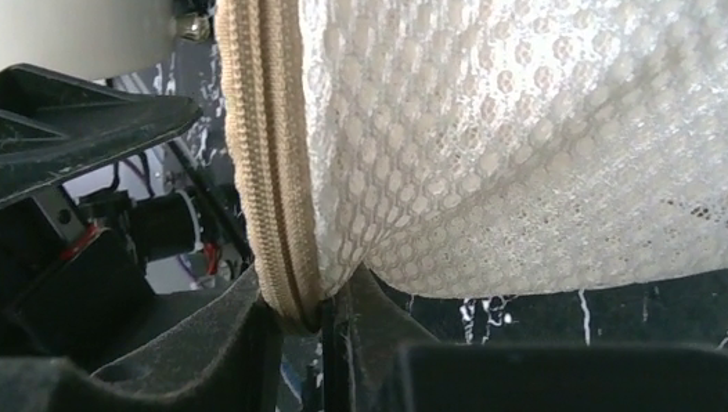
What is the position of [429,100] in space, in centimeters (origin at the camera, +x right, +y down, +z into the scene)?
(1.2, -2.0, 11.4)

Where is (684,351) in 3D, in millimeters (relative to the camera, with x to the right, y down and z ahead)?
(19, 8, 36)

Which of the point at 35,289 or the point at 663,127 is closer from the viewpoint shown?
the point at 663,127

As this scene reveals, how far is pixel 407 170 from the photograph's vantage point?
0.12 m

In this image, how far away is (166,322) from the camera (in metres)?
0.24

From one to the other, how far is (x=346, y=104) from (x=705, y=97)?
0.245 feet

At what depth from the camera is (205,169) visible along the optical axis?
57.1cm

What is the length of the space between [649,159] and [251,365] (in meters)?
0.09

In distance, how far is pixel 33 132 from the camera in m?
0.18

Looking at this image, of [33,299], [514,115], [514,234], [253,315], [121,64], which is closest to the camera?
[253,315]

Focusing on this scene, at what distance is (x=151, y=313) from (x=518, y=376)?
24.1 centimetres

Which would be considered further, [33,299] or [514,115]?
[33,299]

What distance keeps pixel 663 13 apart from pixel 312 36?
0.217 ft

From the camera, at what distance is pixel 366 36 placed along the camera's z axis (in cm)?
10.1

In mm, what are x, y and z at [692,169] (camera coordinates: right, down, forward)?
(71, -8, 132)

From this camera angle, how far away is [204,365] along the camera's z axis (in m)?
0.07

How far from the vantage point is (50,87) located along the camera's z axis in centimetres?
19.8

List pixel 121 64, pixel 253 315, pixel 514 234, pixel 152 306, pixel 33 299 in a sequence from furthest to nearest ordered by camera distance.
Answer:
pixel 121 64 → pixel 152 306 → pixel 33 299 → pixel 514 234 → pixel 253 315

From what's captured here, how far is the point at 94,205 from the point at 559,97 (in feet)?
1.57

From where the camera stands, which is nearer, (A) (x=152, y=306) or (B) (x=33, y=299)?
(B) (x=33, y=299)

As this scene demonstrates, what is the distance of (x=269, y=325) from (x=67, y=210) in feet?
0.53

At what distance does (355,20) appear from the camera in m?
0.10

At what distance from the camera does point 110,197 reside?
532 mm
